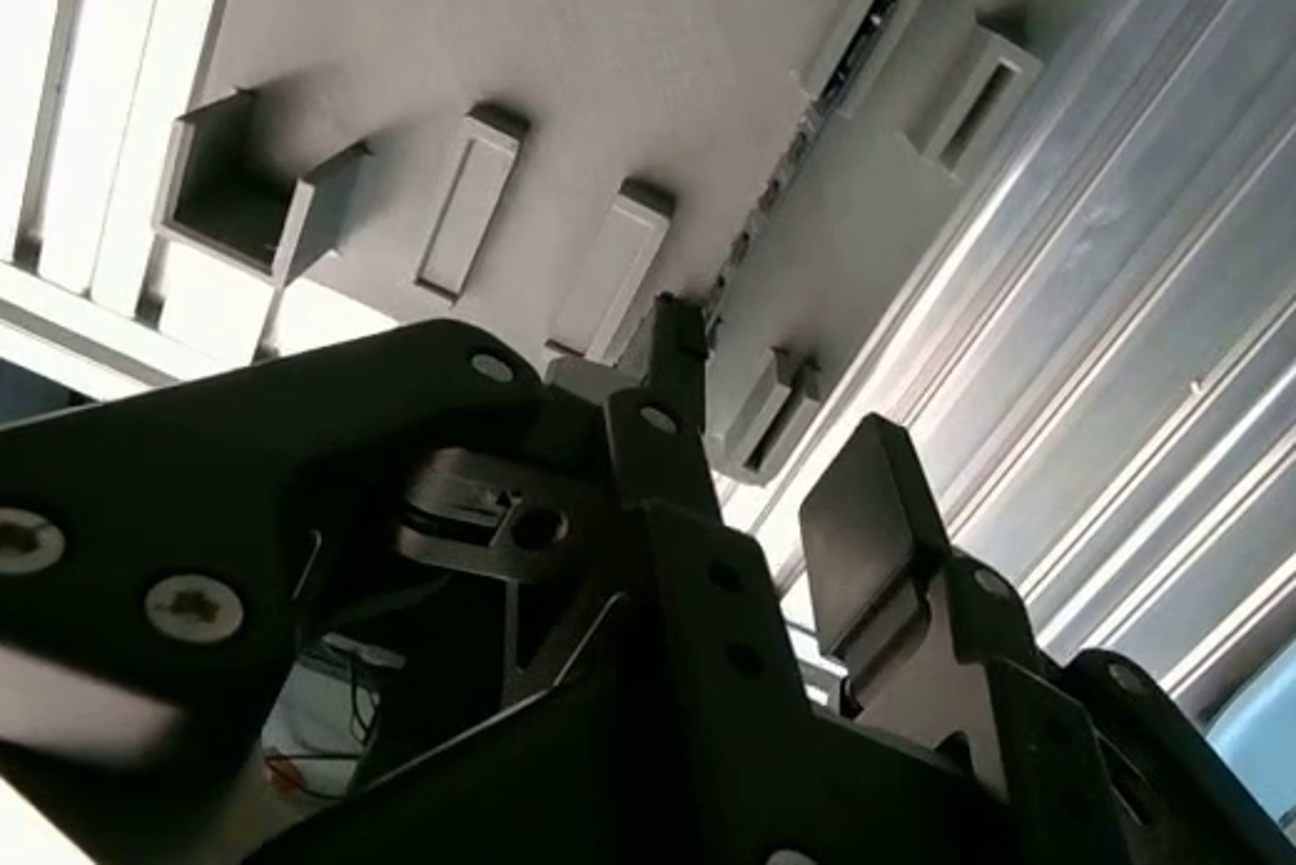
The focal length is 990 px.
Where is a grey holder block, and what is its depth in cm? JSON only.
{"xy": [265, 225], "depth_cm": 28.5}
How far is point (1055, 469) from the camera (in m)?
0.343
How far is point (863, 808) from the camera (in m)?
0.079
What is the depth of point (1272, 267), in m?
0.302
